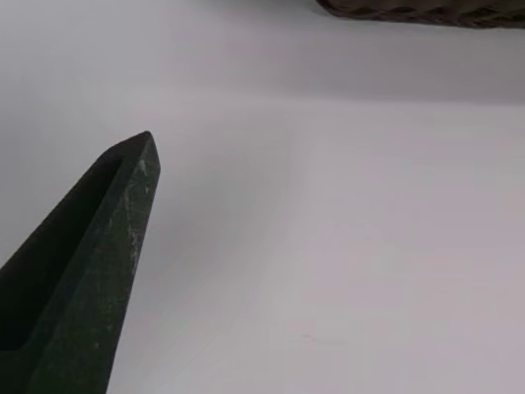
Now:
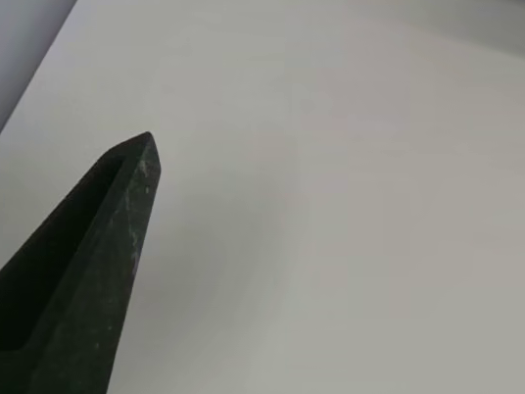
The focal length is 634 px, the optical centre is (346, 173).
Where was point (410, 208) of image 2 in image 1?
[245, 324]
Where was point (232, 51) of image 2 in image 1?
[18, 169]
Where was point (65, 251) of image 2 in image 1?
on the gripper
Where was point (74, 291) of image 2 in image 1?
on the gripper
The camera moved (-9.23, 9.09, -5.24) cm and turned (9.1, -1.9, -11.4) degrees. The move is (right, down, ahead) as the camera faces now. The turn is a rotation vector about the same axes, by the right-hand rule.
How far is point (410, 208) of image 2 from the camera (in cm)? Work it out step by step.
Same point in image 1: (245, 324)
Lens distortion: small
Without the rotation = (245, 324) rotated by (-9.1, 1.9, 11.4) degrees = (223, 411)
Disparity in y = 411 - 208 = 203 px
Pixels from centre = 411 - 173 = 238 px
Depth = (focal length * move down - pixels from centre * move ahead) / disparity = (634 * 9.09 - 238 * (-5.24)) / 203 = (5763.06 - (-1247.12)) / 203 = 7010.18 / 203 = 34.5 cm
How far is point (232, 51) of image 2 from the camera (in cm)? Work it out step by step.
Same point in image 1: (18, 169)
Lens distortion: small
Without the rotation = (18, 169) rotated by (-9.1, 1.9, 11.4) degrees = (40, 207)
Disparity in x = 40 - 232 = -192 px
Pixels from centre = 40 - 346 = -306 px
Depth = (focal length * move right - pixels from centre * move ahead) / disparity = (634 * (-9.23) - (-306) * (-5.24)) / (-192) = (-5851.82 - 1603.44) / (-192) = -7455.26 / (-192) = 38.8 cm
